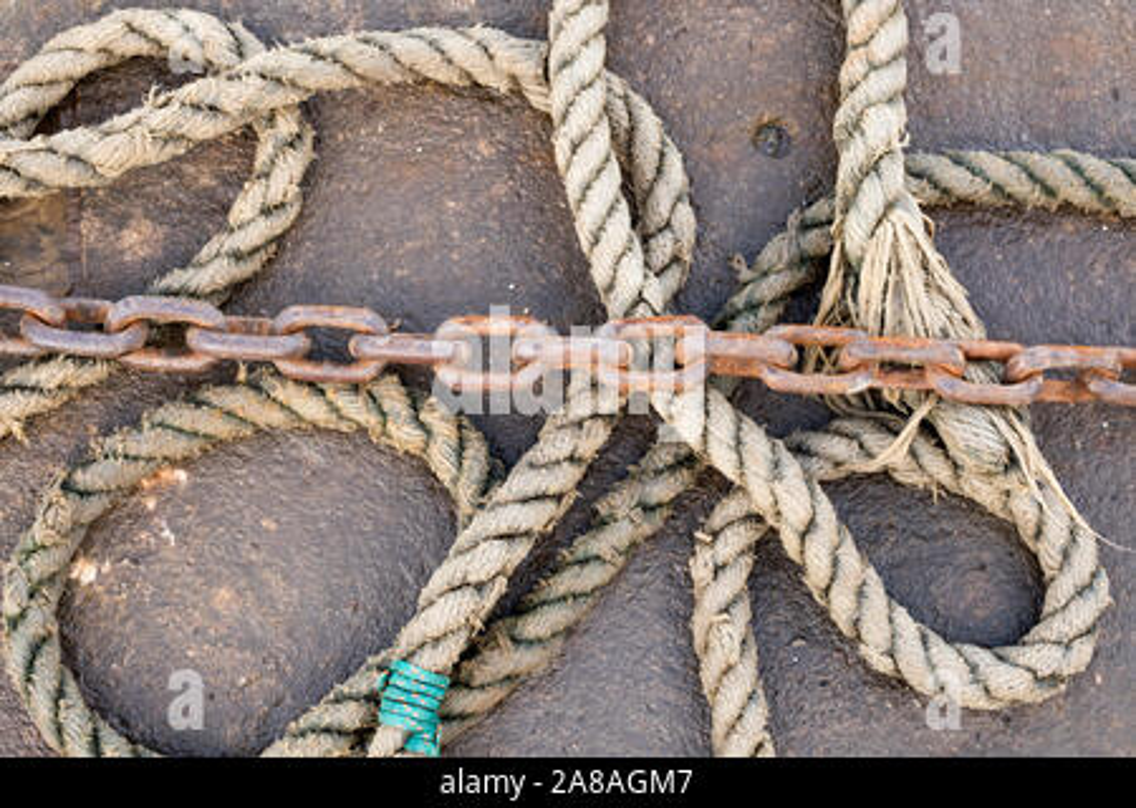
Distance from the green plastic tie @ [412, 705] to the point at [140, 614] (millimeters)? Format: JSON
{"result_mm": 161}
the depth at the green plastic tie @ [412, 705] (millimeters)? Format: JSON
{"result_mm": 809}
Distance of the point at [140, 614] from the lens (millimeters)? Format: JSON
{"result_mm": 872}
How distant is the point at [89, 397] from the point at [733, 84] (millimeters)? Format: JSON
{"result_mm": 375}
